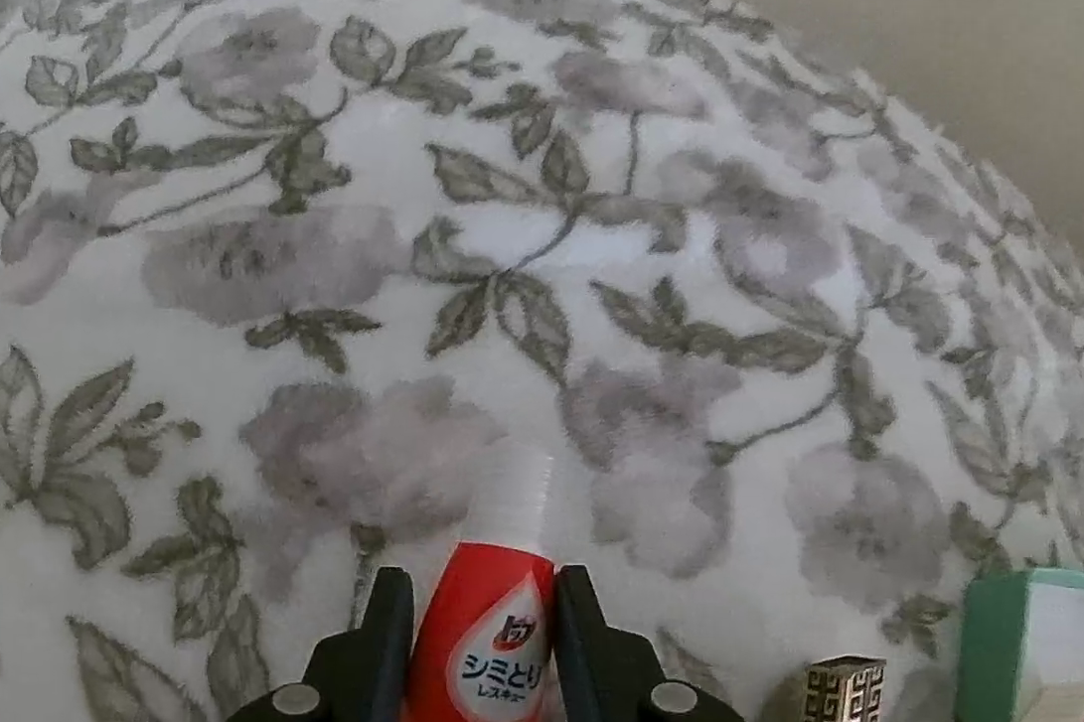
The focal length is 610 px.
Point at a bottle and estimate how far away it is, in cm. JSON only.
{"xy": [475, 681], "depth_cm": 9.9}
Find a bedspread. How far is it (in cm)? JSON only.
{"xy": [127, 291], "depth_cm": 15.7}
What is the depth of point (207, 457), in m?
0.149
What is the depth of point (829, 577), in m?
0.161
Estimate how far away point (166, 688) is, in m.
0.128
